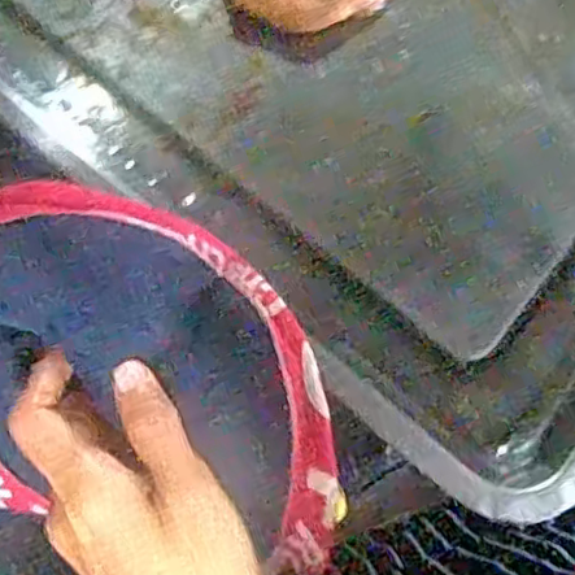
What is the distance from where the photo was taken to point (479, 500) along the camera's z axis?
0.342 metres

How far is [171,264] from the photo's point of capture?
35.4 centimetres

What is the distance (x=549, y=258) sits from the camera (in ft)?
1.364

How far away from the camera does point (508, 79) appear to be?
1.463ft

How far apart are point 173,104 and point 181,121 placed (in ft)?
0.037

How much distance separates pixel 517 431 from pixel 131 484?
172 mm

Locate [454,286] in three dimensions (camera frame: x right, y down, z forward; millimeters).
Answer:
(85, -1, 409)

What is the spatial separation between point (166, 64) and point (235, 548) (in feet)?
0.850

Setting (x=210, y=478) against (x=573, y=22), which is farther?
(x=573, y=22)

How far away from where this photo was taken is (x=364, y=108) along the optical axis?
43.6 centimetres

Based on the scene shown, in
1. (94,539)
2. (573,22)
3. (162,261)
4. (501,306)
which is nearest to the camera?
(94,539)

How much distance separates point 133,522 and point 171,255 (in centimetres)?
11.1

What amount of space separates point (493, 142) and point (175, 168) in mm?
174

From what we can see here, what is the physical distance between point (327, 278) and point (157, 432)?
129mm

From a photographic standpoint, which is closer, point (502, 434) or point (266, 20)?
point (502, 434)

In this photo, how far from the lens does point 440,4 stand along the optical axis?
0.448 meters

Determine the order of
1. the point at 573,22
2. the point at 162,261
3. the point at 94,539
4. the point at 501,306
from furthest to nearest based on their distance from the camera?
1. the point at 573,22
2. the point at 501,306
3. the point at 162,261
4. the point at 94,539

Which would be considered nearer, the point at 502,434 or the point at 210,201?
the point at 502,434

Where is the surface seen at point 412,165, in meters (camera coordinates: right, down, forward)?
(0.068, -0.066, 0.431)

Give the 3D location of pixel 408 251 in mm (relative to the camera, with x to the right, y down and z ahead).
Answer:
(62, -19, 415)

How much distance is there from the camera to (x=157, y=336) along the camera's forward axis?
345mm

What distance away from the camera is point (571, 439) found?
359 millimetres

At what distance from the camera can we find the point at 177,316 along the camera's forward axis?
347mm
